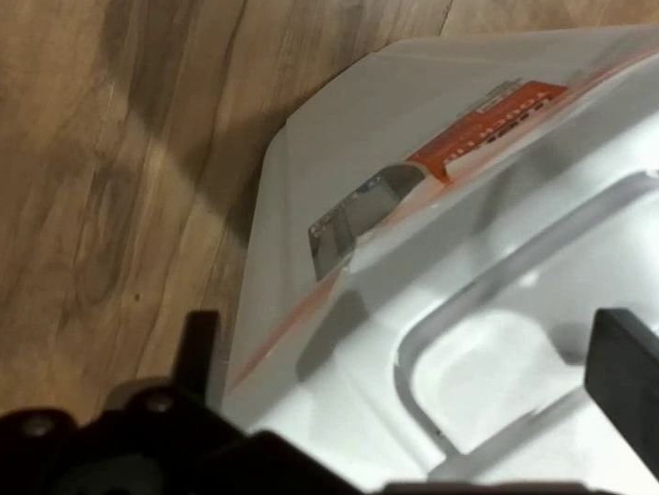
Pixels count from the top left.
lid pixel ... 501,380
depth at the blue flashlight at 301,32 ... Not in this picture.
